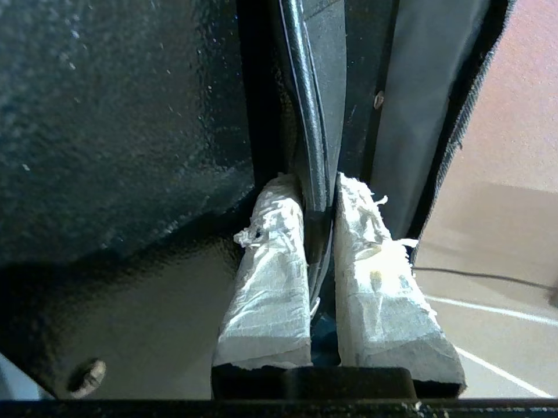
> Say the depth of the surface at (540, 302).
45.5cm.
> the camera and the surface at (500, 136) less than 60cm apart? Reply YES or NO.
YES.
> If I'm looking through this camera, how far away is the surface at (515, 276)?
45.9cm.
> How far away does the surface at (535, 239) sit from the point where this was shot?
41.4cm.
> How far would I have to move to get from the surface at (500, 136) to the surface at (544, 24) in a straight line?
10.8cm.
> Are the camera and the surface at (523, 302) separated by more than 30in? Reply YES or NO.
NO.
